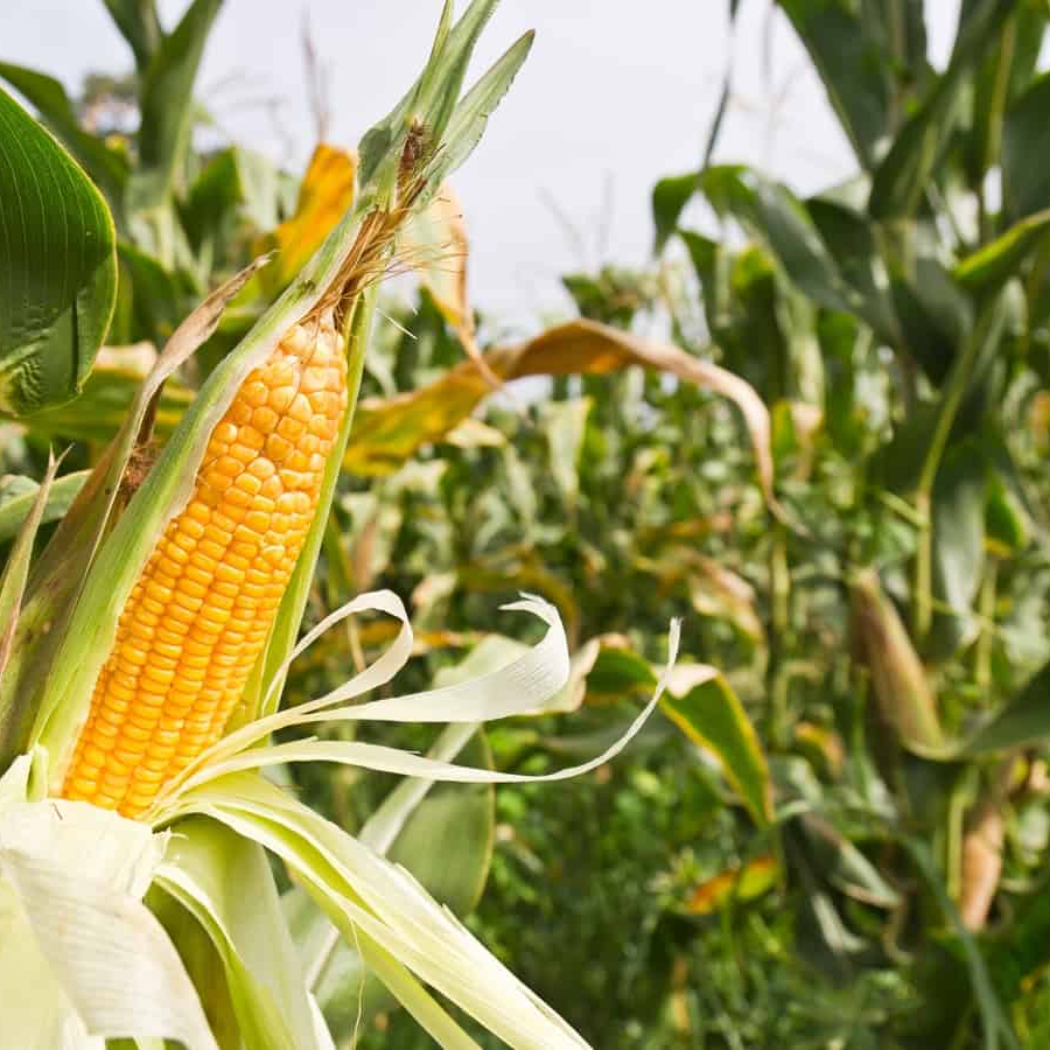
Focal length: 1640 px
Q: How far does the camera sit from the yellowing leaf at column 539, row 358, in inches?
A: ~37.9 in.
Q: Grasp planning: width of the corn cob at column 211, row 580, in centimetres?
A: ~4.7 cm.
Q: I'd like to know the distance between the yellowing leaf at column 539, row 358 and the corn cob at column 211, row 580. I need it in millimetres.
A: ~440 mm.
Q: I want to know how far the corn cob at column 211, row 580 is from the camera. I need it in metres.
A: ~0.565 m.
